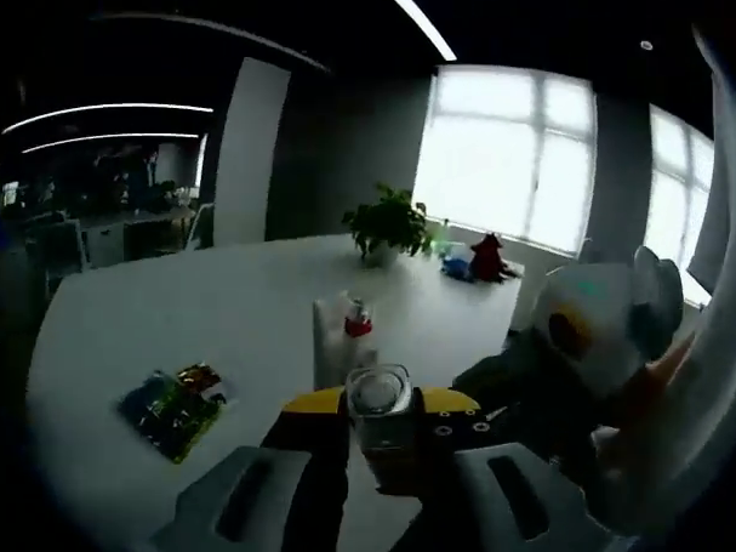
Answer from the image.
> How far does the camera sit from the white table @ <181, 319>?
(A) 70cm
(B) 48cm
B
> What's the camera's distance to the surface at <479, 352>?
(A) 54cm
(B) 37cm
A
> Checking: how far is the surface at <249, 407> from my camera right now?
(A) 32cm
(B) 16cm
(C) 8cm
A
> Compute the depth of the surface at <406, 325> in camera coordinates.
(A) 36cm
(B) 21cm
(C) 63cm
C
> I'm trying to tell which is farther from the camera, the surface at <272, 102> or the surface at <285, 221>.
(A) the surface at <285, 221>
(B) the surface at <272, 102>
A
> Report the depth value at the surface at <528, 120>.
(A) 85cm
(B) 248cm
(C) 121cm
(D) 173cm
D
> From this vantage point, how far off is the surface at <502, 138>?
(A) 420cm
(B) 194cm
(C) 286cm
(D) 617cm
B
